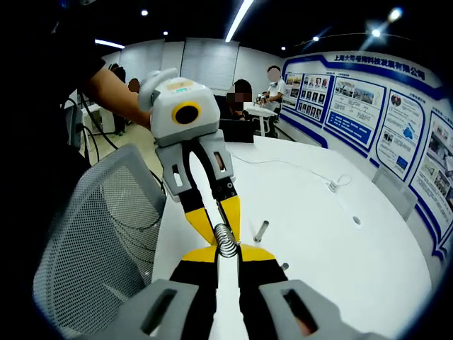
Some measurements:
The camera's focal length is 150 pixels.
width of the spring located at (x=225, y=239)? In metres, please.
0.016 metres
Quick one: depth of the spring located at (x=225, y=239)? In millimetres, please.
123 millimetres
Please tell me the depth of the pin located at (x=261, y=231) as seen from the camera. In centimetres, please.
27.0 centimetres
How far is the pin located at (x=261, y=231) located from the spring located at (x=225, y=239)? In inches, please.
6.6 inches
